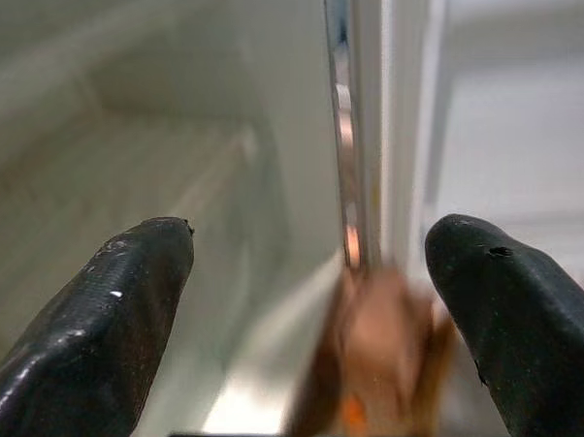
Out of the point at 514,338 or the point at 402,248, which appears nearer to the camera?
the point at 514,338

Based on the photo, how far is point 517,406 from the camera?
7.2cm

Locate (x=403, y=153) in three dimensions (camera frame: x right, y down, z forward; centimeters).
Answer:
(10.7, -6.3, 37.8)

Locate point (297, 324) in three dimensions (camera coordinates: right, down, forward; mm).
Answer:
(7, 152, 565)

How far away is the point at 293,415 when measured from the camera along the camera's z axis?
18.89 inches

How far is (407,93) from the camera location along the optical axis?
34.7 centimetres

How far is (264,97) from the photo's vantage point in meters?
0.44

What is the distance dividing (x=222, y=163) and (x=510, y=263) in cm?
40.0

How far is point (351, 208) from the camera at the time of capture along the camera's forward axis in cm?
50.4

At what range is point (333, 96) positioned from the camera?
413 millimetres

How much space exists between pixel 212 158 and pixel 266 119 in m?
0.08

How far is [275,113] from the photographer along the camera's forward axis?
0.45 metres

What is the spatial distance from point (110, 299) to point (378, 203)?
0.43 meters

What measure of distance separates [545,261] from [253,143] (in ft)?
1.41

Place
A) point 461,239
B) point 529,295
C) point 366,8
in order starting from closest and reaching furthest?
1. point 529,295
2. point 461,239
3. point 366,8

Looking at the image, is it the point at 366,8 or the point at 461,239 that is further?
the point at 366,8

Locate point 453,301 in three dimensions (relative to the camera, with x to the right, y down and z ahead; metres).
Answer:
(0.038, 0.020, 0.093)

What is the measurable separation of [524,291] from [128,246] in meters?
0.07

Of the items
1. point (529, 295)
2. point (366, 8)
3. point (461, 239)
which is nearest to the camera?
point (529, 295)

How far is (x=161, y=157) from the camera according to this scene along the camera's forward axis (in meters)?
0.45

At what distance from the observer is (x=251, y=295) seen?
57.5 centimetres

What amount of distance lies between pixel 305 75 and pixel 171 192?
18.6 cm

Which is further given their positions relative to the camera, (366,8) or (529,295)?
(366,8)
